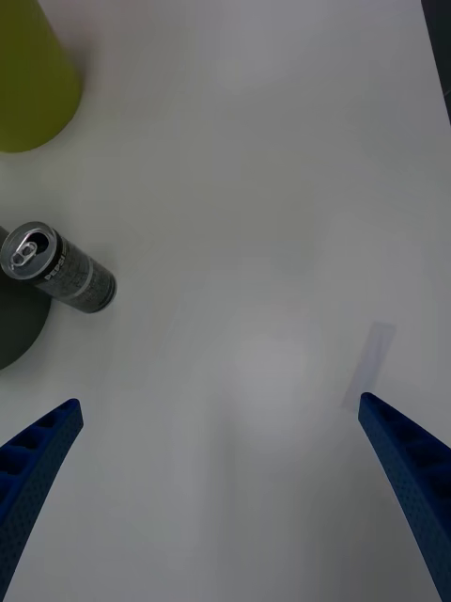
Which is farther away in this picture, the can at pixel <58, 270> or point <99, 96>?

point <99, 96>

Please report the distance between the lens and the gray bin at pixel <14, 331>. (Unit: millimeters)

366mm

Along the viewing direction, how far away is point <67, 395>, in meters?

0.371m

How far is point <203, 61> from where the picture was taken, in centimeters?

46.1cm

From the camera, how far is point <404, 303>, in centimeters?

32.7cm

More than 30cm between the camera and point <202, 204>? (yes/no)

yes

